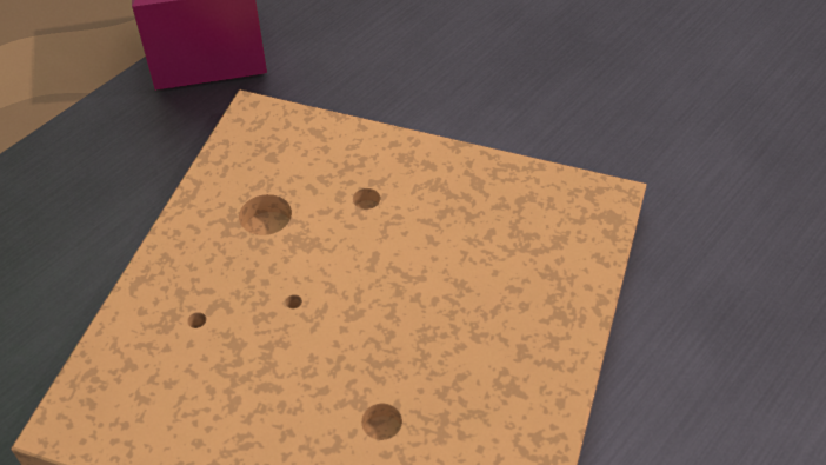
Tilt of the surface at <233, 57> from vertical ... 0°
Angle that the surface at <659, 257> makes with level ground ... 0°
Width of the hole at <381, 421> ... 0.4 inches
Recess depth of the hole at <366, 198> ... 0.2 inches
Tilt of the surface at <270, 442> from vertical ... 90°
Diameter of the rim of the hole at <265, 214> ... 0.5 inches
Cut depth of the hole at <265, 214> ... 0.3 inches
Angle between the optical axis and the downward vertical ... 39°
